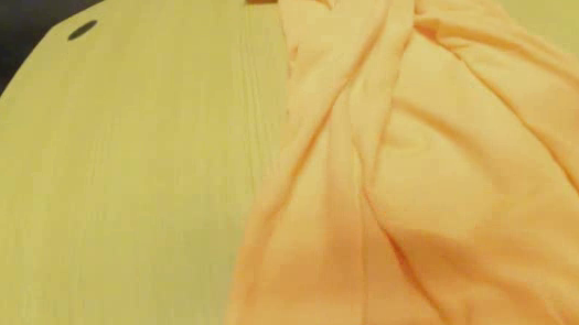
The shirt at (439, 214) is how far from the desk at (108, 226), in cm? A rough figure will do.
19 cm

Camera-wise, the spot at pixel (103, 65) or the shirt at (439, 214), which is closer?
the shirt at (439, 214)

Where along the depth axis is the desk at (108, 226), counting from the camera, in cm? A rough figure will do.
20 cm

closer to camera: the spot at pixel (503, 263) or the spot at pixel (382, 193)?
the spot at pixel (503, 263)

